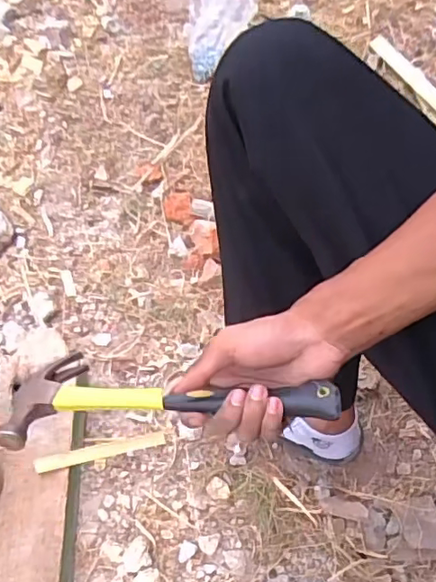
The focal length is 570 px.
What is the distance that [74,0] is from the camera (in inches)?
50.50

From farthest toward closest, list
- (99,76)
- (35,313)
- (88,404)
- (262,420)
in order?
(99,76) → (35,313) → (88,404) → (262,420)

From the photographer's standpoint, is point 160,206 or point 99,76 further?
point 99,76

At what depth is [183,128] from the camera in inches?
41.70

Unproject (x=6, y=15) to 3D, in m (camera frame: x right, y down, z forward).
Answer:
(-0.381, -0.483, 1.257)

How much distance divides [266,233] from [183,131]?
0.56 meters

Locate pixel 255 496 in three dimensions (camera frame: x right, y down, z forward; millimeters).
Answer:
(51, 278, 718)

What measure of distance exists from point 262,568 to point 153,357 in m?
0.34

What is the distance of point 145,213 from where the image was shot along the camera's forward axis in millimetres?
982

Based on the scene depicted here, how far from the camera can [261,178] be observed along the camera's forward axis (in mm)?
521

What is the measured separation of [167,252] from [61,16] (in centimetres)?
57.3

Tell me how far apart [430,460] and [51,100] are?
892mm

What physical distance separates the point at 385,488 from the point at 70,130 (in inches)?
31.60

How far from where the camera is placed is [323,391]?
1.375 ft

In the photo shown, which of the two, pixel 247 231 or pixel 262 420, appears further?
pixel 247 231

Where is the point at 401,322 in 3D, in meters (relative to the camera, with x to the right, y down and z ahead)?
(0.141, 0.028, 0.427)

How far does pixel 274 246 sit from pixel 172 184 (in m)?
0.49

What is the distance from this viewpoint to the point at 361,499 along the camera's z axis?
0.72 m

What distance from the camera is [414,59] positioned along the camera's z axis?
113.6cm

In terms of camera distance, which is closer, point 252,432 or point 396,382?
point 252,432

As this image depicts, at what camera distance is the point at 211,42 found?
1147mm

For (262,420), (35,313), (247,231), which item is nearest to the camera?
(262,420)

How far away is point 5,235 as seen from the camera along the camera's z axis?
38.27 inches
